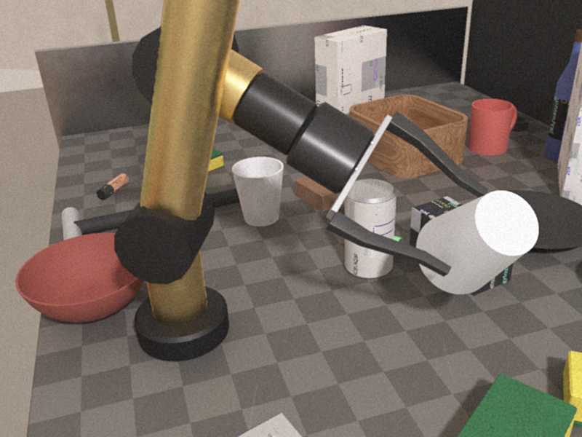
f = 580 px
Camera-to-spot at pixel (344, 25) range?

55.1 inches.

More than 81 inches between the camera and the battery at (112, 186)?

Nope.

Could you estimate how far the spot at pixel (102, 65) is from the camera?

50.3 inches.

